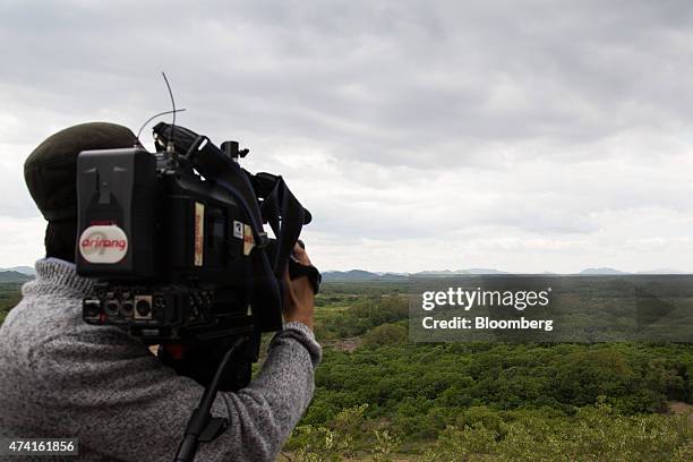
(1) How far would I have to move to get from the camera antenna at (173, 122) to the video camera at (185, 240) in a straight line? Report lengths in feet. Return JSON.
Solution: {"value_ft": 1.0}
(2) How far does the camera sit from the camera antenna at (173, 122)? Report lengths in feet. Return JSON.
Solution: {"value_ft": 6.4}
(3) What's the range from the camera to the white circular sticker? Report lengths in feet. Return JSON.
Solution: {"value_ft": 5.6}
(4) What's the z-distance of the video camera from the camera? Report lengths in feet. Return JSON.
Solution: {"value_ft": 5.7}
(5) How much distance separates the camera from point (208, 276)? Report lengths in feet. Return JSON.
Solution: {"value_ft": 6.0}
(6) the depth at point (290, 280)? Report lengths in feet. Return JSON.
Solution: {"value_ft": 7.0}
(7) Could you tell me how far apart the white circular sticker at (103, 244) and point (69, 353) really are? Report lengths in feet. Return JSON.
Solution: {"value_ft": 0.7}
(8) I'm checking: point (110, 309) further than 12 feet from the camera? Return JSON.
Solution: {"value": false}
